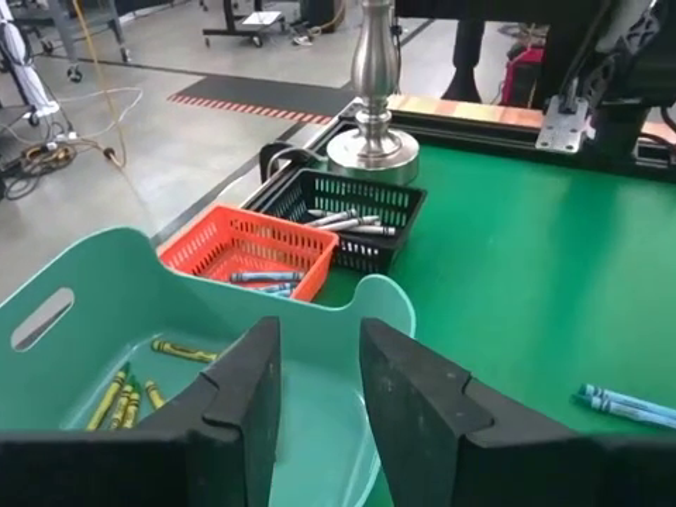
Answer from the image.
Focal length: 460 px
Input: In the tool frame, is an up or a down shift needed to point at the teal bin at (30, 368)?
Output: down
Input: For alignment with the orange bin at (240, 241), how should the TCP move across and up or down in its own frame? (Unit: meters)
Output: left by 0.06, down by 0.10
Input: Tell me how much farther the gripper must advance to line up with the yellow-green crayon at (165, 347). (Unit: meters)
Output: 0.27
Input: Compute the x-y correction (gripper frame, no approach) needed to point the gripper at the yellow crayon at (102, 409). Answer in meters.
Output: left by 0.16, down by 0.19
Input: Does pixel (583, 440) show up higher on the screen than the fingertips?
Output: no
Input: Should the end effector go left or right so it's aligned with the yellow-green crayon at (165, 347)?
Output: left
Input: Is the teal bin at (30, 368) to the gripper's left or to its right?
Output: left
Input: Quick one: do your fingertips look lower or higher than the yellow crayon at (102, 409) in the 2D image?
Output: higher
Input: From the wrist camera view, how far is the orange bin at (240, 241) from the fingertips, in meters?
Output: 0.41
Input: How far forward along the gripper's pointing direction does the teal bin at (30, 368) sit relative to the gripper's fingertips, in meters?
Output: 0.19
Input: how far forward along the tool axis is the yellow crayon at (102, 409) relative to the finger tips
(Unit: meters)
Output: 0.21
